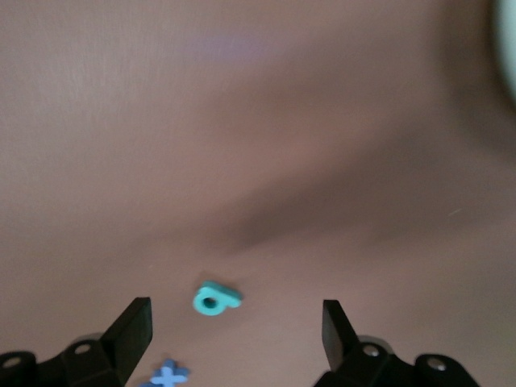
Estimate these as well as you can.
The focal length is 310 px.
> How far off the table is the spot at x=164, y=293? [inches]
0.0 inches
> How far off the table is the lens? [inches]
7.7 inches
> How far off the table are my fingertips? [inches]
2.6 inches
